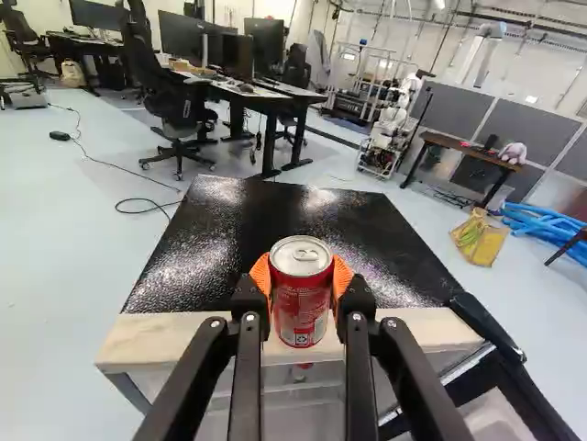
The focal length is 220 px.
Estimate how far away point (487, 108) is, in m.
2.520
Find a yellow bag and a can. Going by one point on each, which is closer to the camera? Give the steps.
Yellow bag: at (478, 239), depth ≈ 178.3 cm
Can: at (300, 259), depth ≈ 18.0 cm
Compare the depths: 18.0 < 178.3
Closer: can
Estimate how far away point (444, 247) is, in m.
1.929
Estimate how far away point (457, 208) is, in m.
2.669
